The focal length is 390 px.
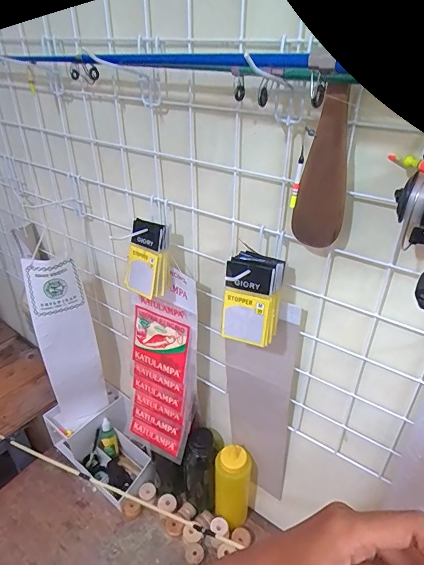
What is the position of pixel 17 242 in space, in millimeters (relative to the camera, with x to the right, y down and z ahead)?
(-409, -84, 814)

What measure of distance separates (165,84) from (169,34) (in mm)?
48

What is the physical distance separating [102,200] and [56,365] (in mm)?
313

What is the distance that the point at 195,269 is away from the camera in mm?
544

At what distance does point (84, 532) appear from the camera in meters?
0.702

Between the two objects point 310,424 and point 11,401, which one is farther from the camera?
point 11,401

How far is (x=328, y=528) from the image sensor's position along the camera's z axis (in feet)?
0.754

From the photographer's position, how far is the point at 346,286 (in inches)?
16.29

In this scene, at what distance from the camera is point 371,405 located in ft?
1.505

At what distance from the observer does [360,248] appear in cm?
38.3

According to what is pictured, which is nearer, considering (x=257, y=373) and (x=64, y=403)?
(x=257, y=373)

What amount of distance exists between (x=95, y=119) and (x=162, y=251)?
223mm

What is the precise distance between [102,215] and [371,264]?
41.7 cm

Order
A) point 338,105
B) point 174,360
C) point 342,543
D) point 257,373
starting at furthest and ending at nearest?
point 174,360 → point 257,373 → point 338,105 → point 342,543

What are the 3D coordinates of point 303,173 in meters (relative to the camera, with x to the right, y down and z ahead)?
(0.086, -0.103, 0.365)

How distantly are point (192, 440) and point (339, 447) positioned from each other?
24.9 centimetres

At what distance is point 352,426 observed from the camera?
0.490 metres

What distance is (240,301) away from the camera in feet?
1.382

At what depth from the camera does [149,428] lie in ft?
2.187

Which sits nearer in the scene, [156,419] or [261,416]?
[261,416]

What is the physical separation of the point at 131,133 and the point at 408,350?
1.402 ft

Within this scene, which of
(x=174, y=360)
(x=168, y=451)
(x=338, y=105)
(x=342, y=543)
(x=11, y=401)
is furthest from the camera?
(x=11, y=401)

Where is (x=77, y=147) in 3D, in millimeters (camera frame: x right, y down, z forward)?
(-203, -204, 584)
